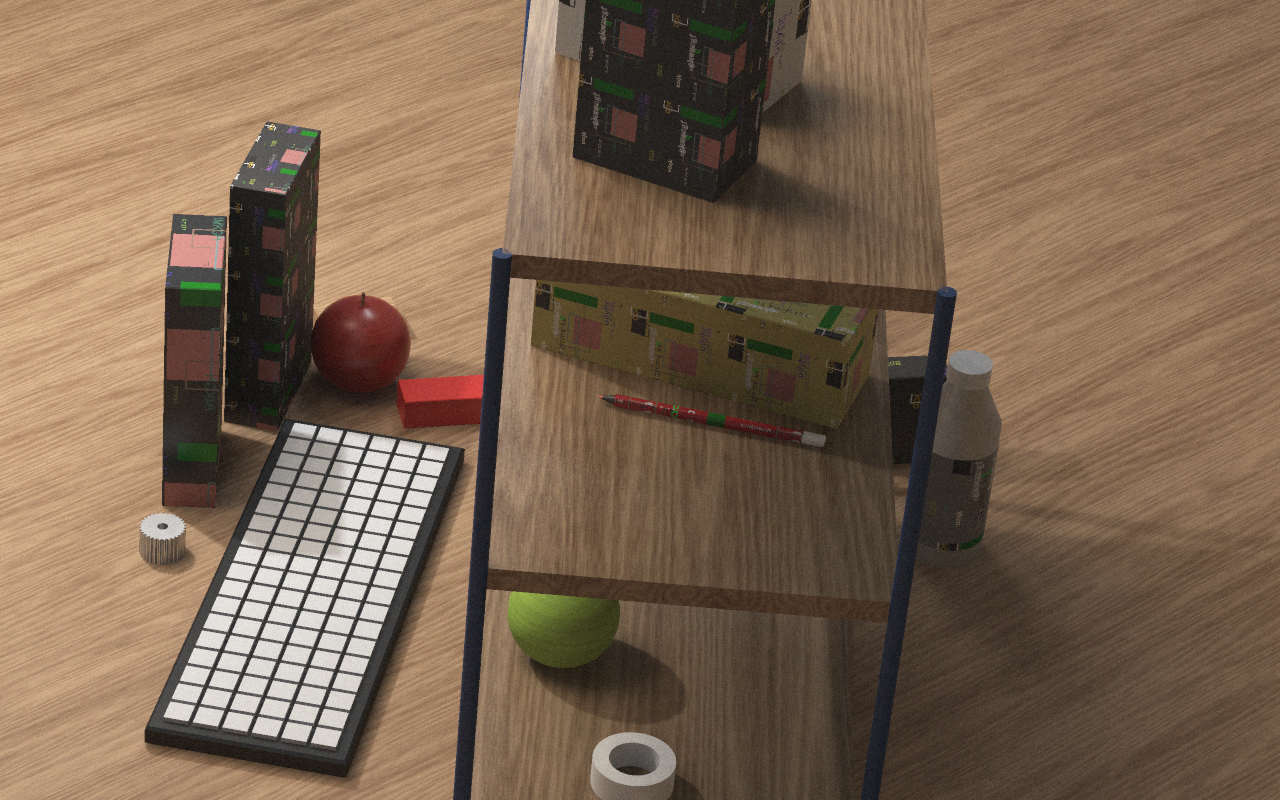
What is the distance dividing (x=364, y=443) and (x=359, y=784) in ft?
1.143

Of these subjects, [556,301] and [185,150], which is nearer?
[556,301]

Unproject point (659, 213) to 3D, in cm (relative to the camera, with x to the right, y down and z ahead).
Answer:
(1.1, -10.4, 208.1)

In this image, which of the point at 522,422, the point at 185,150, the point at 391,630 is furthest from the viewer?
the point at 185,150

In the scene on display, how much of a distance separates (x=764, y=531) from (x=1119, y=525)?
0.507 metres

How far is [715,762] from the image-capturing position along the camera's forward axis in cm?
235.9

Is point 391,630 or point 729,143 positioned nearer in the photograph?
point 729,143

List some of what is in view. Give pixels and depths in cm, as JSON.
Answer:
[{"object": "block", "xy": [440, 401], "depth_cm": 265.5}, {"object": "box", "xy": [193, 360], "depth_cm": 249.5}]

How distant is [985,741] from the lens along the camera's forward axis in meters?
2.423

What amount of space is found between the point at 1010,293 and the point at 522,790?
29.17 inches

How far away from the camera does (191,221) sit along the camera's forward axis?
2.532m

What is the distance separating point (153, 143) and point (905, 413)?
68.5cm

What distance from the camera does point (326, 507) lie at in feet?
8.357

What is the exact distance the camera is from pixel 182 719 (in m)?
2.347

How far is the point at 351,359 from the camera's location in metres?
2.655

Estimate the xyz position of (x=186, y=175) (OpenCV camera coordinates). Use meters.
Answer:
(-0.355, -0.176, 2.925)

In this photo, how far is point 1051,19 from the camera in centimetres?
326.3

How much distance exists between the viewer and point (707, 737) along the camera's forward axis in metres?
2.379
